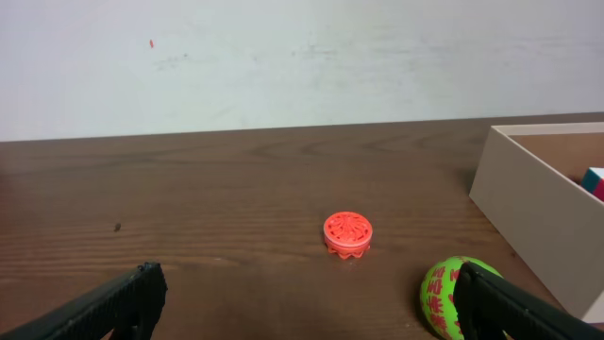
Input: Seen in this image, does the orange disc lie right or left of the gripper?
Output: Right
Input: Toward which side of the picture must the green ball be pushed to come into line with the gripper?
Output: Left
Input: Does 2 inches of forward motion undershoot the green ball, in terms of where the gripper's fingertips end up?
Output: Yes
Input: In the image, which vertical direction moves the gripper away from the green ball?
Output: Up
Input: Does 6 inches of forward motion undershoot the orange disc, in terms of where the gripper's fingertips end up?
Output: Yes
